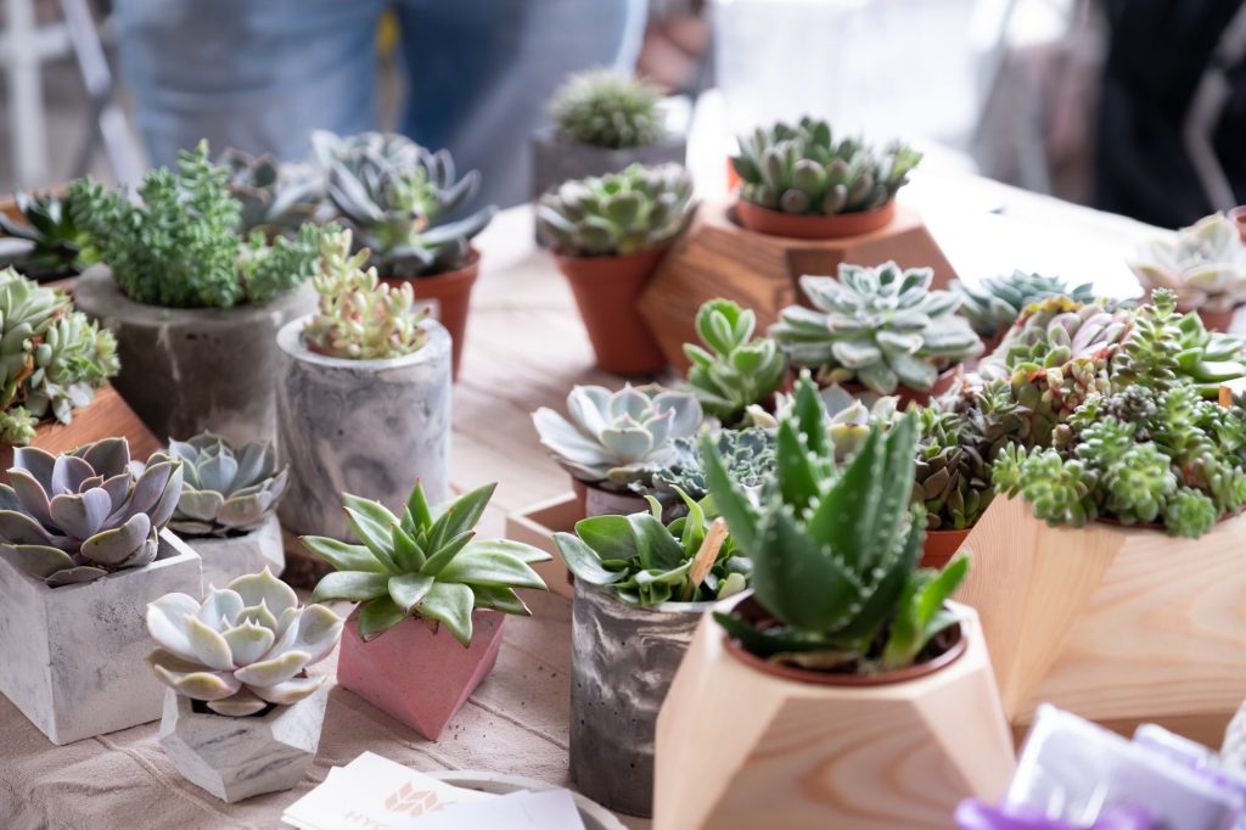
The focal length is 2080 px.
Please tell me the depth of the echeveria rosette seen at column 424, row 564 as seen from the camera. About 38.8 inches.
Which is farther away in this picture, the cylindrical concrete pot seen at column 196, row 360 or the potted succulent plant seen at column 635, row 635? The cylindrical concrete pot.
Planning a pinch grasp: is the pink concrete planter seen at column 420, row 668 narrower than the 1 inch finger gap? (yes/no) No.
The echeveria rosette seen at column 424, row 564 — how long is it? About 4.6 inches.
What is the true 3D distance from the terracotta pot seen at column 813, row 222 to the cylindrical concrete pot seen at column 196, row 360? About 15.3 inches.
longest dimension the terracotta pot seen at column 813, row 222 About 3.7 inches.
